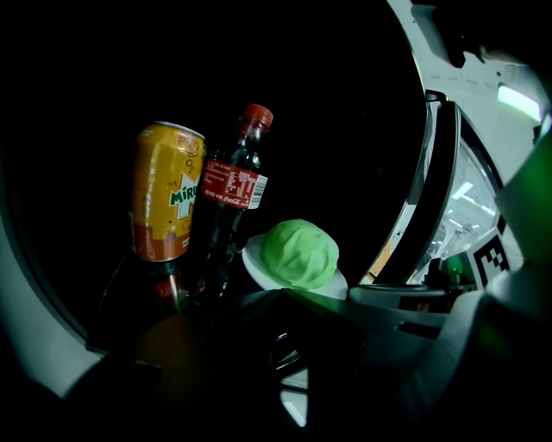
A string stretched from point [216, 241] to point [228, 223] would measure 1.7 cm.
The range from the camera to point [213, 246] is 8.8 cm.
The distance from point [189, 237] to point [213, 246] is 1.8 cm.
From the lens, point [189, 237] is about 8.1 cm away.
